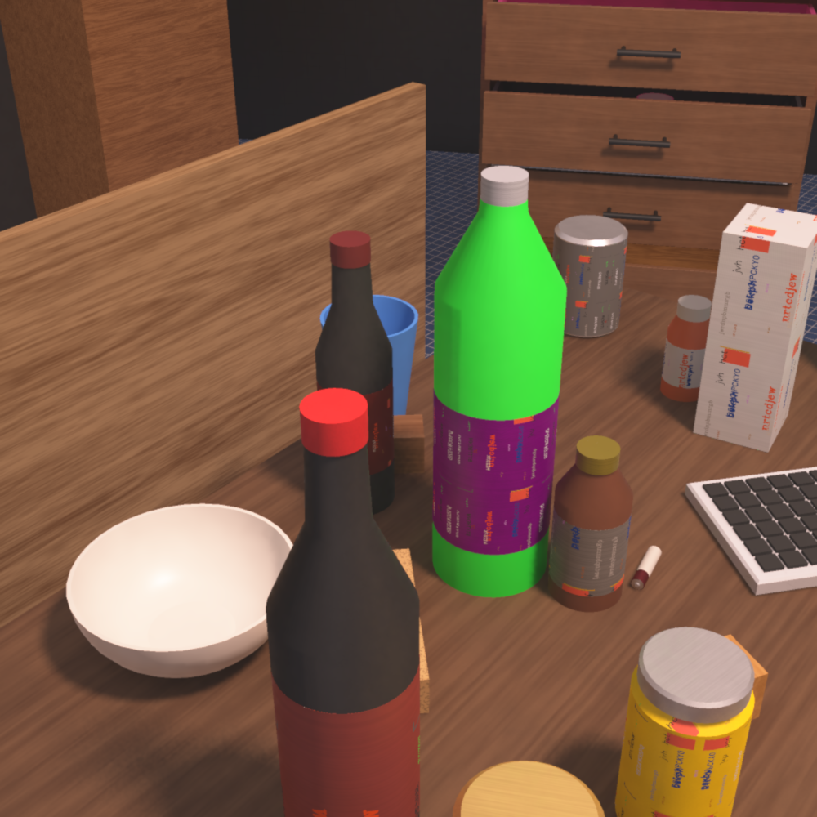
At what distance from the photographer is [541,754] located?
724 mm

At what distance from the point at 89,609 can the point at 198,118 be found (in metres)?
2.10

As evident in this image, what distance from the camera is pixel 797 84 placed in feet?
6.40

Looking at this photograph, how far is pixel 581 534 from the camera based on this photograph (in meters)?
0.80

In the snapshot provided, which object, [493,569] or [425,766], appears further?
[493,569]

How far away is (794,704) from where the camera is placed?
75.8 centimetres

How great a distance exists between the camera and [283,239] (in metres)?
1.26

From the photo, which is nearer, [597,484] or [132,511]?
[597,484]

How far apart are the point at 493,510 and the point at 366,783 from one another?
26.9 centimetres

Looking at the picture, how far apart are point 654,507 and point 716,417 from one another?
12.8 centimetres

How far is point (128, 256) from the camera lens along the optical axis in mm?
1094

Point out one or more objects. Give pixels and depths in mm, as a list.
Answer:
- box (756, 325): 960 mm
- jar (685, 726): 602 mm

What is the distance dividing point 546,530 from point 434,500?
8.6 cm

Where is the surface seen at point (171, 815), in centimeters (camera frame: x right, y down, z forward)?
(-14.2, 24.3, 68.5)

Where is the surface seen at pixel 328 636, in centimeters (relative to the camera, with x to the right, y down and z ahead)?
(-3.7, 10.6, 53.3)

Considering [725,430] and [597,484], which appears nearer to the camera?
[597,484]

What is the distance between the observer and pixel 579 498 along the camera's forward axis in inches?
31.25

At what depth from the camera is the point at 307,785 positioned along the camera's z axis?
588mm
